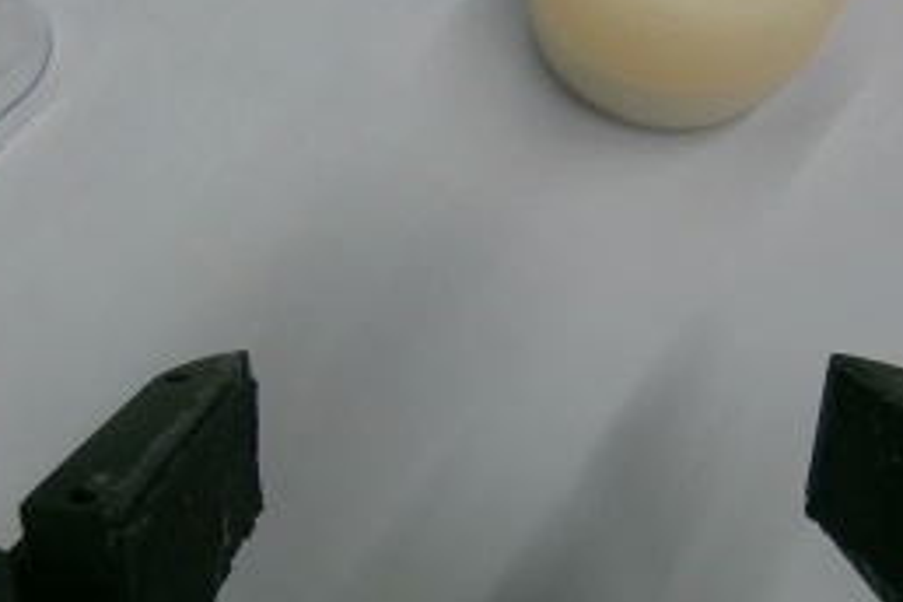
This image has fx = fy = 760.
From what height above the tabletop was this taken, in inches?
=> 5.7 inches
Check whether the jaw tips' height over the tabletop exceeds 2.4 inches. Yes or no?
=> No
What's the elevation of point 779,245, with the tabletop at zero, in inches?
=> 0.0 inches
